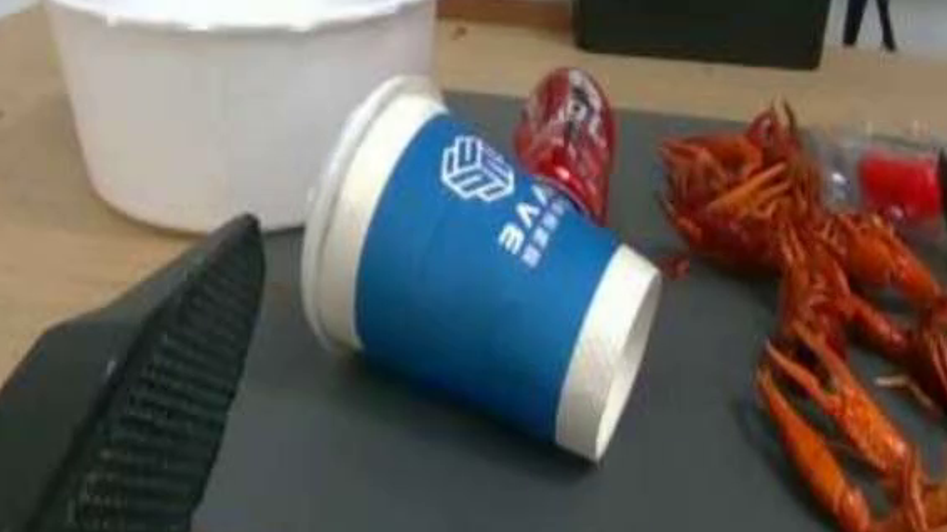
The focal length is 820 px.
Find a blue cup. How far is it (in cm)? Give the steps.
Pixel: (479, 270)
Edge pixels: (315, 187), (648, 337)
Size in the image = √((648 - 315)² + (337 - 187)²) = 365 px
Physical size ≈ 13.0 cm
Distance = focal length × physical size / size in the image = 820 × 13.0 / 365 = 29.2 cm
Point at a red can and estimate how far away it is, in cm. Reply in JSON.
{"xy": [568, 136], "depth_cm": 37.3}
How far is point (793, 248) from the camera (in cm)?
38.5
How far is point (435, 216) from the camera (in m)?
0.288
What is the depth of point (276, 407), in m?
0.310
